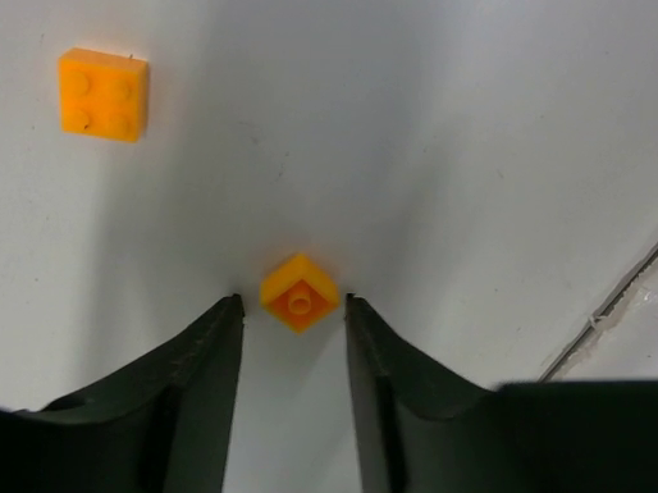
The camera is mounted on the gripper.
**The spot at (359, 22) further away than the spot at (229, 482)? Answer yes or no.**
No

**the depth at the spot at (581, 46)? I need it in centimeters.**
Approx. 11.6 centimetres

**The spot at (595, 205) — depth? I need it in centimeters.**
Approx. 14.2 centimetres

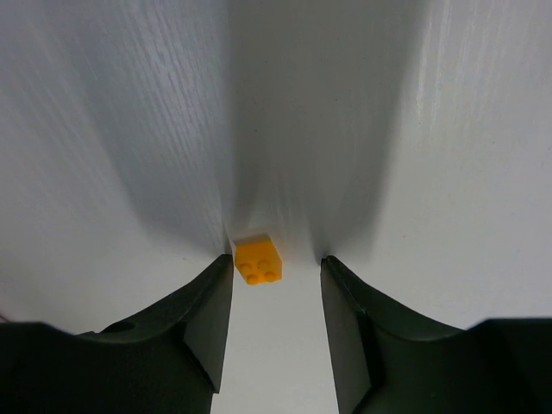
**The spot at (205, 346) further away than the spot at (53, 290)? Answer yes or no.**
No

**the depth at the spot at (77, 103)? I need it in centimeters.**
Approx. 10.0 centimetres

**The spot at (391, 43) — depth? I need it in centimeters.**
Approx. 8.7 centimetres

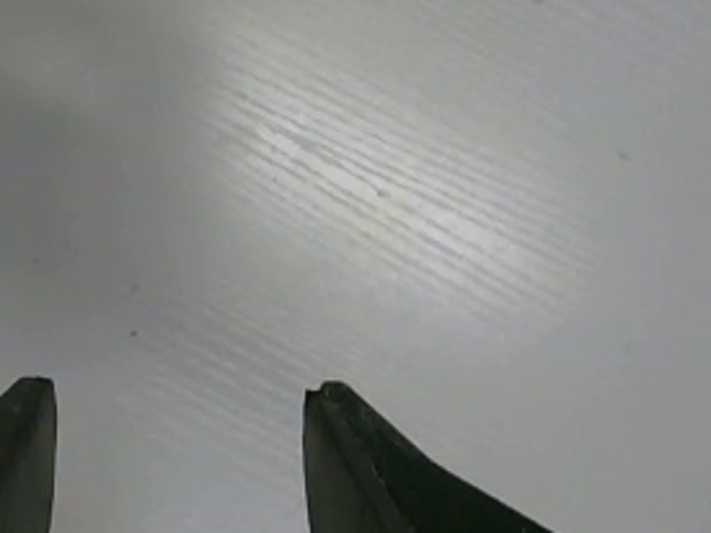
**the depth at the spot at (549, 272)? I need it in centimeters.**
Approx. 33.1 centimetres

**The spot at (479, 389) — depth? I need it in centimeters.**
Approx. 33.5 centimetres

